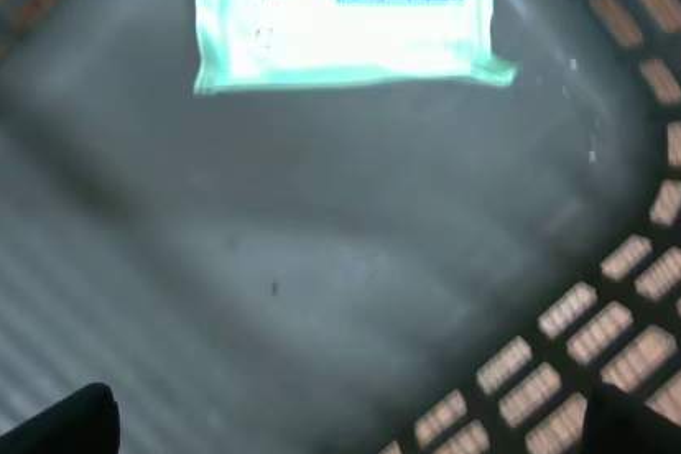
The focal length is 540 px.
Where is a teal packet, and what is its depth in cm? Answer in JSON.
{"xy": [341, 7], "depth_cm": 20.9}
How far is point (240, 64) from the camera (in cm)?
21.9
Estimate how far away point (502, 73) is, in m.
0.236
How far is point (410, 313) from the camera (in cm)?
25.1
